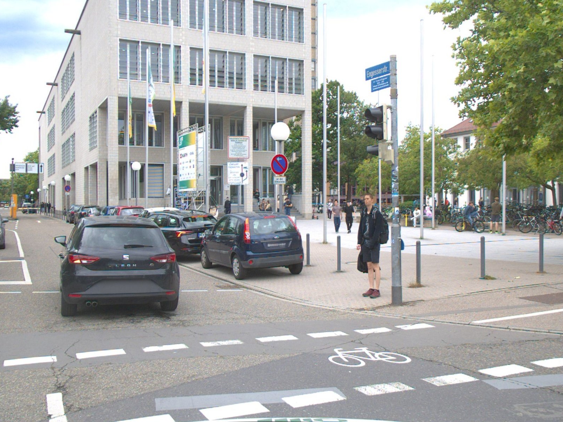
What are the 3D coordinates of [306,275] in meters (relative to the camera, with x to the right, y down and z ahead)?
(0.59, 1.44, 13.26)

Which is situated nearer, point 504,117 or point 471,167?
point 504,117

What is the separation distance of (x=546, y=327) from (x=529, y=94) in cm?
635

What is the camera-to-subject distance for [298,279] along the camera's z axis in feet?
42.5

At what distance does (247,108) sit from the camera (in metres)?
46.4

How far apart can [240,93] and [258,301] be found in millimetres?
37714

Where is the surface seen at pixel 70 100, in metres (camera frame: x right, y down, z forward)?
(-24.33, -12.23, 65.14)

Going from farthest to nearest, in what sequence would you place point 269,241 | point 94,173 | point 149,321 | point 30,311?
point 94,173 > point 269,241 > point 30,311 > point 149,321

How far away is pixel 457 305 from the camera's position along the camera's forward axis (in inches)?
360

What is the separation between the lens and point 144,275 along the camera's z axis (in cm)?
786

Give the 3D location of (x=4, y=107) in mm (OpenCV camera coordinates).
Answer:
(-30922, -10994, 62802)

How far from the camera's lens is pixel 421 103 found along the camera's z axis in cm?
2737

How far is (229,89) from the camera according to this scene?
47325 mm

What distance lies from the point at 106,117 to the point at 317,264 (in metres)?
35.9

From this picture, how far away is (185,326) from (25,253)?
14108 millimetres

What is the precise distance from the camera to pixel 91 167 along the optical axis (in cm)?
5148

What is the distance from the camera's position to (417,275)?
1267 cm

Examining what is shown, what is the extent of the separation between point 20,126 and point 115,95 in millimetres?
28367

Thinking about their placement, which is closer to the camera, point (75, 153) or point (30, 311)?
point (30, 311)

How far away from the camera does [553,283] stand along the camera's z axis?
10969mm

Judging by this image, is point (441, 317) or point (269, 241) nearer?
point (441, 317)

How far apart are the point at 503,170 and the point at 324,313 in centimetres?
2938

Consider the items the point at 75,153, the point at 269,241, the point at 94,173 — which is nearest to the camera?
the point at 269,241
